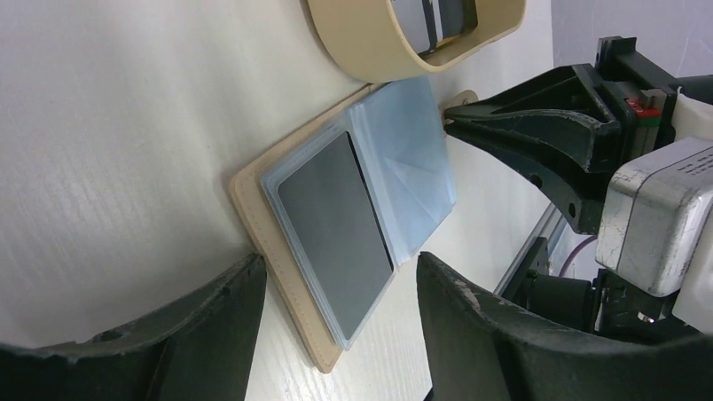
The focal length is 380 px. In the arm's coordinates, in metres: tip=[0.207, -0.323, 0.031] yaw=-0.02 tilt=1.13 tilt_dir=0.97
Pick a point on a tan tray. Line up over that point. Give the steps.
Tan tray: at (366, 44)
Where the gripper would land: (301, 257)
Gap right in the image: about 0.016 m
Gap up in the image: about 0.088 m
Image right, in the arm's axes = (cos(yaw), sin(yaw)) = (cos(-0.02), sin(-0.02)) = (1.000, -0.020)
Image up, in the arm's axes = (-sin(yaw), cos(yaw)) = (0.020, 1.000)
Move = gap right * image right + gap up * image up = 0.016 * (1.000, -0.020) + 0.088 * (0.020, 1.000) = (0.018, 0.088) m
Target = tip + move = (0.207, -0.323) + (0.018, 0.088) = (0.225, -0.235) m
Distance to move = sqrt(0.018^2 + 0.088^2) = 0.090 m
Lined up already (within 0.02 m)? 0.090 >= 0.02, so no
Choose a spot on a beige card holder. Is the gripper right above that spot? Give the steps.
Beige card holder: at (249, 199)
Where the gripper would land: (301, 257)
Gap right in the image: about -0.022 m
Gap up in the image: about 0.025 m
Image right, in the arm's axes = (cos(yaw), sin(yaw)) = (cos(-0.02), sin(-0.02)) = (1.000, -0.020)
Image up, in the arm's axes = (-sin(yaw), cos(yaw)) = (0.020, 1.000)
Move = gap right * image right + gap up * image up = -0.022 * (1.000, -0.020) + 0.025 * (0.020, 1.000) = (-0.021, 0.025) m
Target = tip + move = (0.207, -0.323) + (-0.021, 0.025) = (0.186, -0.298) m
Distance to move = sqrt((-0.021)^2 + 0.025^2) = 0.033 m
Lined up (within 0.02 m)? 0.033 >= 0.02, so no
